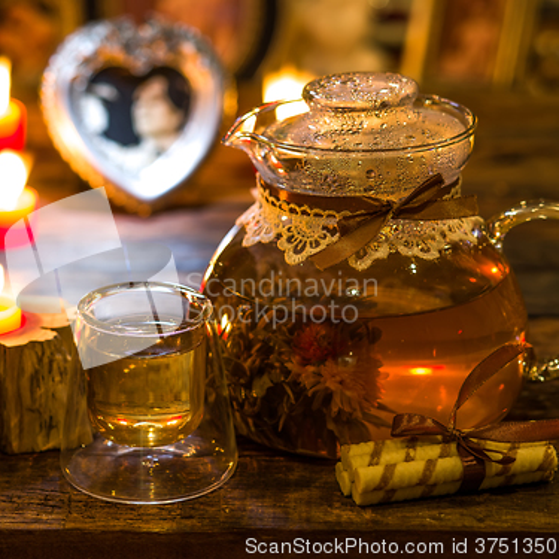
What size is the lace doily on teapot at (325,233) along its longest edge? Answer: 8.7 centimeters
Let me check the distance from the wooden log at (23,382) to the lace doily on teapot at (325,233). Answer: 12.6 centimeters
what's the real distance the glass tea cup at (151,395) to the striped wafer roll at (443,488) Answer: 10.9 centimeters
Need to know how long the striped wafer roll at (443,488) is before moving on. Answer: 7.0 centimeters
